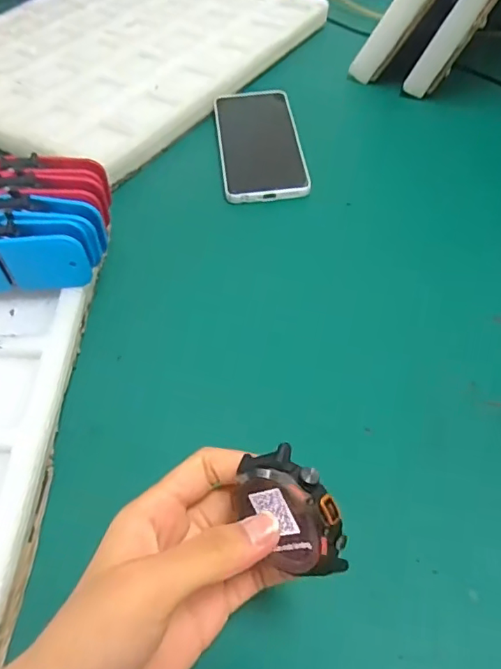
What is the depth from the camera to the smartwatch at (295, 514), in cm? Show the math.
Opposite edges: (246, 453), (320, 576)
True size across the line of sight ≈ 5.7 cm
Apparent size = √((320 - 246)² + (576 - 453)²) = 144 px
Focal length ≈ 520 px
Depth = focal length · true size / apparent size = 520 · 5.7 / 144 = 20.6 cm
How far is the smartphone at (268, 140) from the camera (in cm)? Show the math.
Opposite edges: (253, 92), (267, 202)
True size across the line of sight ≈ 11.1 cm
Apparent size = √((267 - 253)² + (202 - 92)²) = 111 px
Depth = focal length · true size / apparent size = 520 · 11.1 / 111 = 52.0 cm
